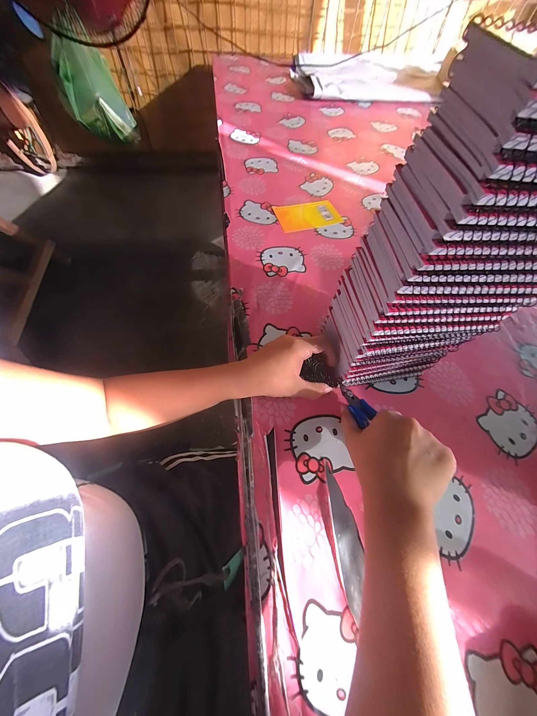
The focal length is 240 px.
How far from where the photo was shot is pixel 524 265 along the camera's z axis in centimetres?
17.8

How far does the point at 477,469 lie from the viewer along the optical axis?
0.298m

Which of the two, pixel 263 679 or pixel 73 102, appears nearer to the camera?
pixel 263 679

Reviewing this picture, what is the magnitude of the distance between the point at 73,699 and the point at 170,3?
5.214 ft

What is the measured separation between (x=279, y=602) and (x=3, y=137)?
1.855m

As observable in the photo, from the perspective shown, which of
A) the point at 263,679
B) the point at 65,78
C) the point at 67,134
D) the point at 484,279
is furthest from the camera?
the point at 67,134

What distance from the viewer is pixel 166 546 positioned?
317 millimetres

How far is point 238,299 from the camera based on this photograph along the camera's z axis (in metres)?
0.391

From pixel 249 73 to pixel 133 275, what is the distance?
1153 mm

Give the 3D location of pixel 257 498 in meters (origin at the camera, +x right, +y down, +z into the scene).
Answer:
(-0.012, 0.155, 0.268)

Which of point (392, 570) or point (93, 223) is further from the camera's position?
point (93, 223)

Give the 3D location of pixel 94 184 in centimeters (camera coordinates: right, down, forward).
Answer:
(-88.4, -88.4, 123.9)

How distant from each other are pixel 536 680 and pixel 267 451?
308mm

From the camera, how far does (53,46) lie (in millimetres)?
828

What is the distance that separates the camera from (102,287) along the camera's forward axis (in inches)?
57.19

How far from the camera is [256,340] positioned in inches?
14.00

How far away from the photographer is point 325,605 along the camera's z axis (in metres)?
0.232

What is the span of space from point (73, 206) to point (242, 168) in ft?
4.211

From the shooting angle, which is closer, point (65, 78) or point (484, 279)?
point (484, 279)

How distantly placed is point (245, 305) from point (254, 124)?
0.641m

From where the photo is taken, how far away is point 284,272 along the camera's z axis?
0.427m

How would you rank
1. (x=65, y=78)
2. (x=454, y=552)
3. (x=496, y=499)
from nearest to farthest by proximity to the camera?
(x=454, y=552), (x=496, y=499), (x=65, y=78)

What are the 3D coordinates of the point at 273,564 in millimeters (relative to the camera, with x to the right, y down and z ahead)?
(5, 205, 242)
